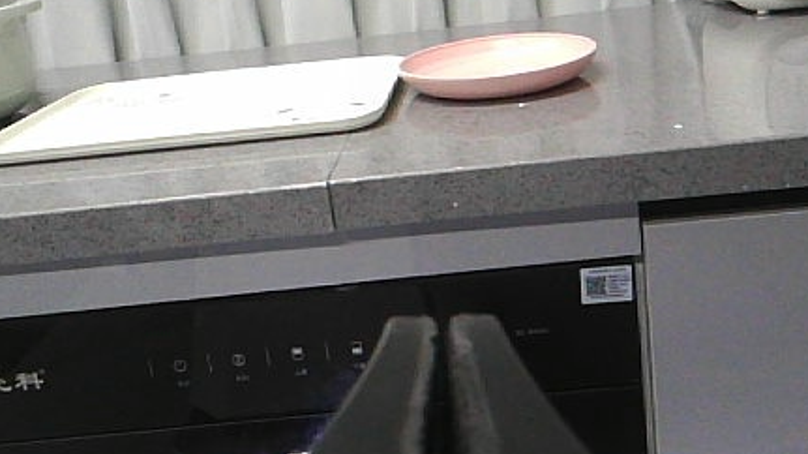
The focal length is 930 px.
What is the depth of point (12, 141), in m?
0.873
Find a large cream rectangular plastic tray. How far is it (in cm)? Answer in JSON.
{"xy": [167, 107], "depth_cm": 96.8}
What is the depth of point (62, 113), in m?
0.987
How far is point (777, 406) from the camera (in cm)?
74.2
